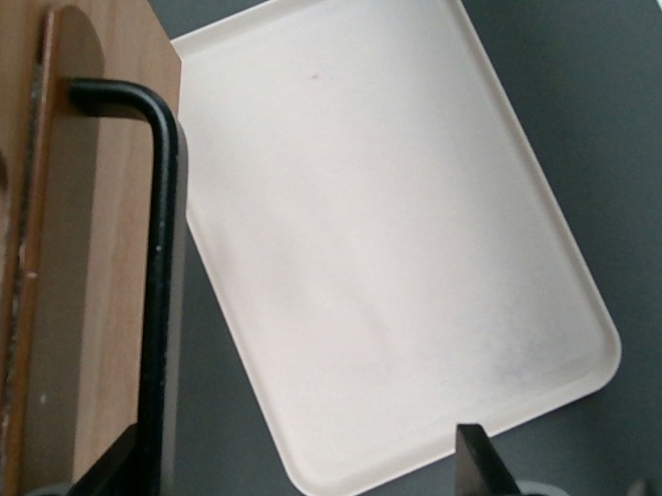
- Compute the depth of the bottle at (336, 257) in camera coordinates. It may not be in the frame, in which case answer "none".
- none
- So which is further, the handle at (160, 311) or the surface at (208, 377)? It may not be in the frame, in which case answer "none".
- The surface at (208, 377).
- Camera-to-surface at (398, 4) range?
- 0.425 m.
